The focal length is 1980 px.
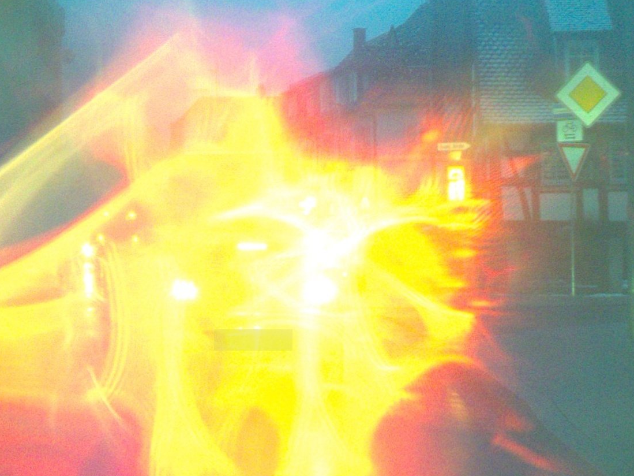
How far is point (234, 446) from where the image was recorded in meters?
17.6

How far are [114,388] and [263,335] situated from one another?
1405 millimetres

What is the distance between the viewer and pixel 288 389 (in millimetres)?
17582

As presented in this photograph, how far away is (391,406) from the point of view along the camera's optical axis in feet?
57.6

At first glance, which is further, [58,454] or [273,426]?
[273,426]

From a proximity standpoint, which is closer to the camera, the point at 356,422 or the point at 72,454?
the point at 72,454

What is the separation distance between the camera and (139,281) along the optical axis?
57.8 feet

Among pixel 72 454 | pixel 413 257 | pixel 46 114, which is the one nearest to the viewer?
pixel 72 454

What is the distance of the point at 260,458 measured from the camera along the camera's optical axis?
17.6 m

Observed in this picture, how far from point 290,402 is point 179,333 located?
1.16 m

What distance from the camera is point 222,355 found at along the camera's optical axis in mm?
17600

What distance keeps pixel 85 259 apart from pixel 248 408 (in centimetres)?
4668

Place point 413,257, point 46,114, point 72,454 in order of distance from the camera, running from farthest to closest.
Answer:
point 46,114 → point 413,257 → point 72,454

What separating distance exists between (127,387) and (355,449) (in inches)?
82.8

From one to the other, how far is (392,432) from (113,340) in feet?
8.55

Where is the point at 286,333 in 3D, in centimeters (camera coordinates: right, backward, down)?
(-27, -1760, 84)

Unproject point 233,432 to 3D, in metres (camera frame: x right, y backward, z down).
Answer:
(-0.74, -17.60, 1.72)

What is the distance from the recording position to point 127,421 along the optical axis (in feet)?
57.7

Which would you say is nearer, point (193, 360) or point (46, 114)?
point (193, 360)

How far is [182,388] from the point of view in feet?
57.6

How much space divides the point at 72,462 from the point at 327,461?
544 cm

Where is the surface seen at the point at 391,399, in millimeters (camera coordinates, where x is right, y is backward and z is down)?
(664, -17627, 1431)

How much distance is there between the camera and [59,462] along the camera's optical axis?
12558mm
